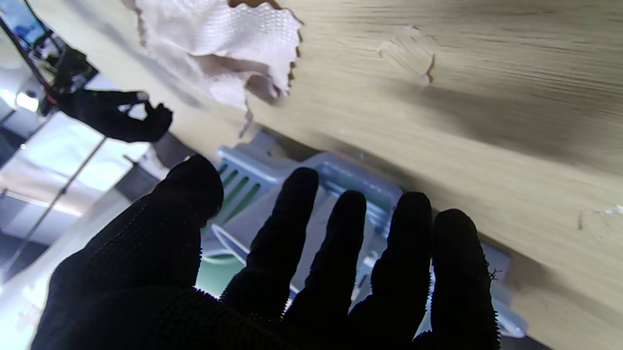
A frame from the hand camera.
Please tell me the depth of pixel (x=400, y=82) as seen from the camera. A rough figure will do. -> About 17 centimeters.
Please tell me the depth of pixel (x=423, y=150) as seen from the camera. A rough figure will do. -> About 21 centimeters.
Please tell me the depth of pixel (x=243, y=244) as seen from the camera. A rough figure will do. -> About 23 centimeters.
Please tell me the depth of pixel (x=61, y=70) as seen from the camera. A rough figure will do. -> About 38 centimeters.
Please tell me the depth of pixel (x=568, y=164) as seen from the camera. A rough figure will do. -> About 15 centimeters.
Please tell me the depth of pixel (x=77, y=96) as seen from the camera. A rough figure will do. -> About 39 centimeters.
